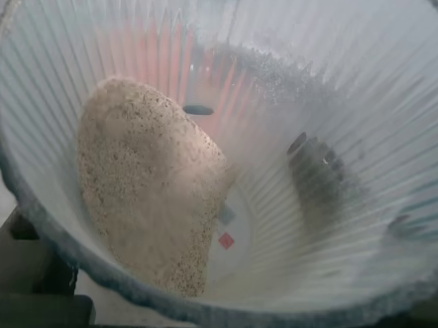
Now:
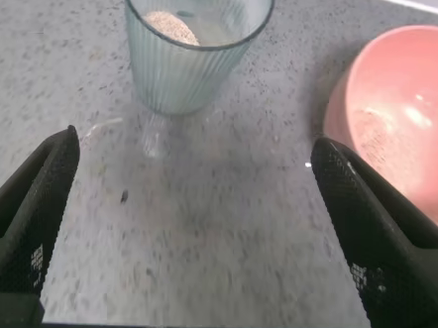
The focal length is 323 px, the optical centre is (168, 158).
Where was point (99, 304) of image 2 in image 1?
out of view
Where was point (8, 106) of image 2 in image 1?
out of view
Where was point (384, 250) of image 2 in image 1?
on the gripper
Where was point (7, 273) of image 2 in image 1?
on the gripper
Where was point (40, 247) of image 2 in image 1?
on the gripper
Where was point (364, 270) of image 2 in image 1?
on the gripper
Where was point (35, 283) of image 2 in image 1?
on the gripper
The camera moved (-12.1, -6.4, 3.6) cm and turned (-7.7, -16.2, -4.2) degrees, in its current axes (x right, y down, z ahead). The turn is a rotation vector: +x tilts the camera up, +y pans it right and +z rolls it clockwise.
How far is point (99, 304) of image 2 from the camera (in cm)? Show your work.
Match in image 1: out of view, so can't triangulate
Depth ≈ 22.2 cm
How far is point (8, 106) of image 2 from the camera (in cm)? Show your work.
Match in image 1: out of view, so can't triangulate
Depth ≈ 25.1 cm
